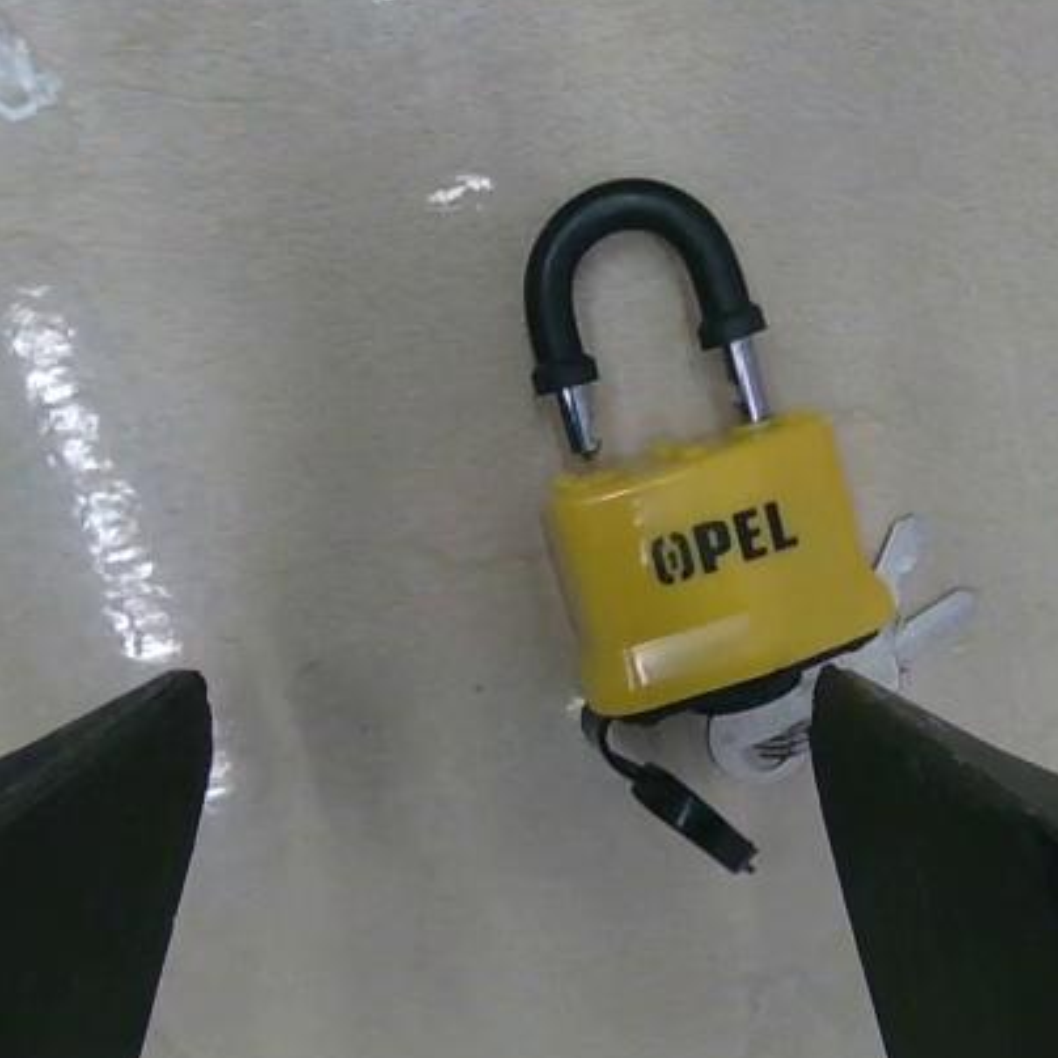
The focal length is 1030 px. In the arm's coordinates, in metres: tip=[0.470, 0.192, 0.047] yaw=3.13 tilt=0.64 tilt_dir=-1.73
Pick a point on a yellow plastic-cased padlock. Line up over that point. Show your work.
Yellow plastic-cased padlock: pixel (711, 553)
Going straight down, the gripper lands at: (491, 627)
Gap right in the image ≈ 0.030 m
Gap up in the image ≈ 0.019 m
Image right, in the arm's axes = (cos(yaw), sin(yaw)) = (cos(3.13), sin(3.13)) = (-1.000, 0.012)
Image up, in the arm's axes = (-sin(yaw), cos(yaw)) = (-0.012, -1.000)
Move = gap right * image right + gap up * image up = 0.030 * (-1.000, 0.012) + 0.019 * (-0.012, -1.000) = (-0.030, -0.019) m
Target = tip + move = (0.470, 0.192) + (-0.030, -0.019) = (0.440, 0.173) m
Distance to move = sqrt((-0.030)^2 + (-0.019)^2) = 0.036 m
Lined up before moving (within 0.02 m)? 0.036 >= 0.02, so no
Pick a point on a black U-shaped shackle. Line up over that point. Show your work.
Black U-shaped shackle: pixel (658, 210)
Going straight down, the gripper lands at: (491, 627)
Gap right in the image ≈ 0.025 m
Gap up in the image ≈ 0.068 m
Image right, in the arm's axes = (cos(yaw), sin(yaw)) = (cos(3.13), sin(3.13)) = (-1.000, 0.012)
Image up, in the arm's axes = (-sin(yaw), cos(yaw)) = (-0.012, -1.000)
Move = gap right * image right + gap up * image up = 0.025 * (-1.000, 0.012) + 0.068 * (-0.012, -1.000) = (-0.026, -0.068) m
Target = tip + move = (0.470, 0.192) + (-0.026, -0.068) = (0.444, 0.124) m
Distance to move = sqrt((-0.026)^2 + (-0.068)^2) = 0.073 m
Lined up before moving (within 0.02 m)? 0.073 >= 0.02, so no
